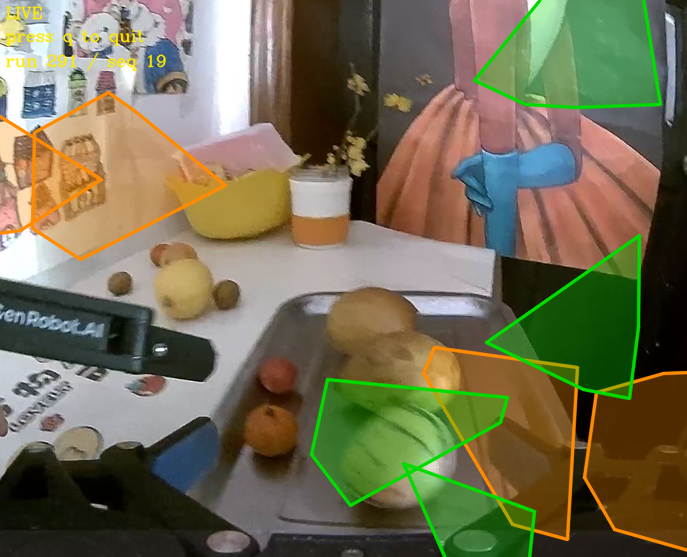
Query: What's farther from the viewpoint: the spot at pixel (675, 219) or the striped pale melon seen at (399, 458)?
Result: the spot at pixel (675, 219)
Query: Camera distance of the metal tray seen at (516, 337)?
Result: 303 millimetres
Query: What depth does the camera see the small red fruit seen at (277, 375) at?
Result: 261 millimetres
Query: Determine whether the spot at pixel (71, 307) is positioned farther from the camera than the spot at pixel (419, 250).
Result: no
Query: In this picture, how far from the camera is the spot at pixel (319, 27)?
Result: 707 millimetres
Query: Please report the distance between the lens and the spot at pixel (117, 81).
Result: 467 millimetres
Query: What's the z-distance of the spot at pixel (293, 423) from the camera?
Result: 215 millimetres
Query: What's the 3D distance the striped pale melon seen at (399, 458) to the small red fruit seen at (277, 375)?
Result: 124 millimetres
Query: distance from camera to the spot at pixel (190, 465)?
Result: 101 millimetres
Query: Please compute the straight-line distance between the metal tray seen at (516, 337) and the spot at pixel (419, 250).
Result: 277 millimetres
